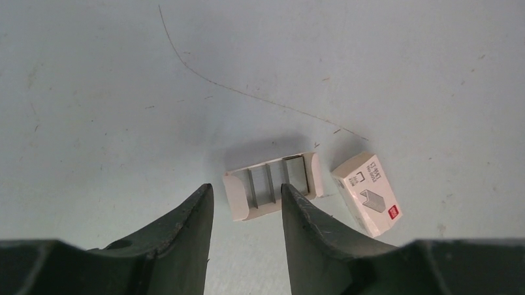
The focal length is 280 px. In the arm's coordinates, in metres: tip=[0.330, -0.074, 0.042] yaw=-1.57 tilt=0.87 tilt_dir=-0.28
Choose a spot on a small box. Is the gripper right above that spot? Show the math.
Small box: pixel (360, 177)
Spot straight below the gripper: (237, 185)
Offset right in the image ≈ 0.085 m
Offset up in the image ≈ 0.001 m
Image right, in the arm's axes = (cos(yaw), sin(yaw)) = (cos(-1.57), sin(-1.57)) = (0.001, -1.000)
Image up, in the arm's axes = (-sin(yaw), cos(yaw)) = (1.000, 0.001)
Move = offset right · image right + offset up · image up = 0.085 · (0.001, -1.000) + 0.001 · (1.000, 0.001) = (0.001, -0.085) m
New position = tip + move = (0.330, -0.074) + (0.001, -0.085) = (0.331, -0.159) m
Distance to move = √(0.001² + (-0.085)²) = 0.085 m
Lined up (within 0.02 m)? 0.085 ≥ 0.02, so no
